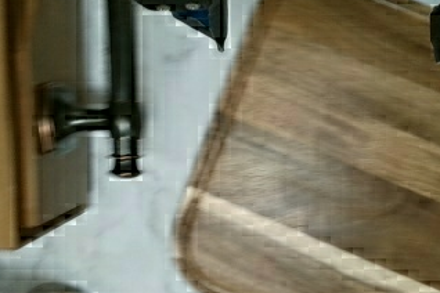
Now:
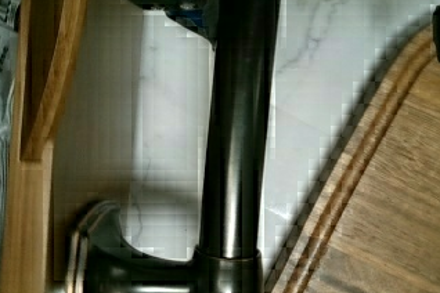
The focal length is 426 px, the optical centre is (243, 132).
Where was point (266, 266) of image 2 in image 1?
[201, 136]
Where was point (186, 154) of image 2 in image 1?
[149, 73]
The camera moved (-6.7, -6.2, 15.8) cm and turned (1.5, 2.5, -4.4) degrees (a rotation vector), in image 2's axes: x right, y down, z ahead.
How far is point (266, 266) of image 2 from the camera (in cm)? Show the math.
Same point in image 1: (201, 136)
Lens distortion: small
Without the rotation = (201, 136) rotated by (-1.5, -2.5, 4.4) degrees = (182, 143)
Shift in y = 143 − 266 = -123 px
Pixels from centre = 143 − 132 = 11 px
Depth = (focal length × move down − pixels from centre × move ahead) ÷ shift = (426 × (-6.2) − 11 × 15.8) ÷ (-123) = (-2641.2 − 173.8) ÷ (-123) = -2815 ÷ (-123) = 22.9 cm
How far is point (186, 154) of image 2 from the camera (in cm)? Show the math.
Same point in image 1: (149, 73)
Lens distortion: small
Without the rotation = (149, 73) rotated by (-1.5, -2.5, 4.4) degrees = (134, 76)
Shift in y = 76 − 154 = -78 px
Pixels from centre = 76 − 132 = -56 px
Depth = (focal length × move down − pixels from centre × move ahead) ÷ shift = (426 × (-6.2) − (-56) × 15.8) ÷ (-78) = (-2641.2 − (-884.8)) ÷ (-78) = -1756.4 ÷ (-78) = 22.5 cm
